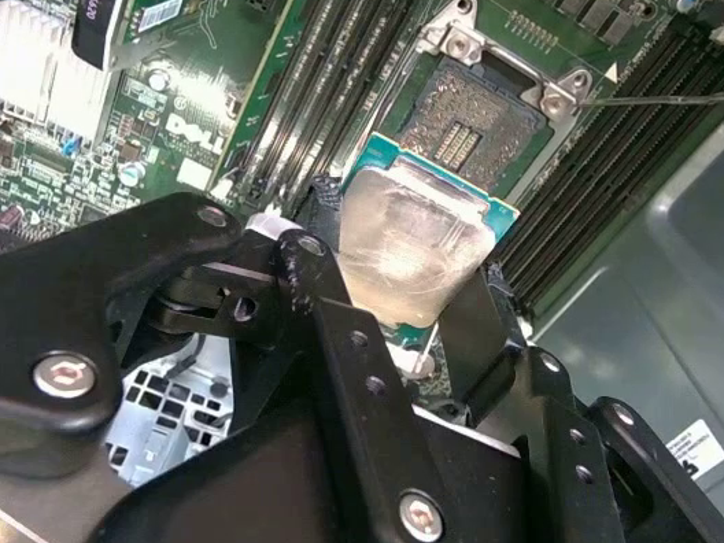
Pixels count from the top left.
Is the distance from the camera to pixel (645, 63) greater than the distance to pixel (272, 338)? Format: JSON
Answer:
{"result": true}
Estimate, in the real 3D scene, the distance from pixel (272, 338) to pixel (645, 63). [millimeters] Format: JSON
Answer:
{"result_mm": 190}
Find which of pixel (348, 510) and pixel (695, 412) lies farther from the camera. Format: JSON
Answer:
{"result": "pixel (695, 412)"}
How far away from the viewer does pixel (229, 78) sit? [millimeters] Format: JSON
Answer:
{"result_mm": 222}
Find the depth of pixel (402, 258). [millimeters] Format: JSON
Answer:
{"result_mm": 146}
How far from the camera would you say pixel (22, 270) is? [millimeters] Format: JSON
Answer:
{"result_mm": 71}
